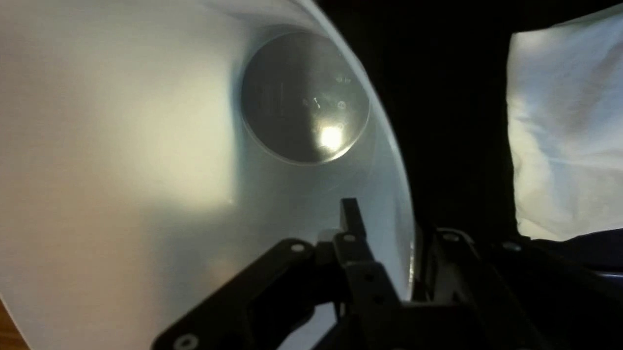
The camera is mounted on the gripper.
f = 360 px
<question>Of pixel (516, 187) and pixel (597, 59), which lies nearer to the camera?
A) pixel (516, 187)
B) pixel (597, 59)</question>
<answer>B</answer>
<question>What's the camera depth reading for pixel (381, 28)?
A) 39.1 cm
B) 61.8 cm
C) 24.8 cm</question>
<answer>A</answer>
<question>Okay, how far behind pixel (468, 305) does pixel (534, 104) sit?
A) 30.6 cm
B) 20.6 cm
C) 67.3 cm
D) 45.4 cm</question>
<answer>A</answer>
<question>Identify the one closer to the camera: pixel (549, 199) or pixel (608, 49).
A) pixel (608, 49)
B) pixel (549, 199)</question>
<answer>A</answer>
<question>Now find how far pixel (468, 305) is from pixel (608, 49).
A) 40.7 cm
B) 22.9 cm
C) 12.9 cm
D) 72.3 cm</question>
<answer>A</answer>
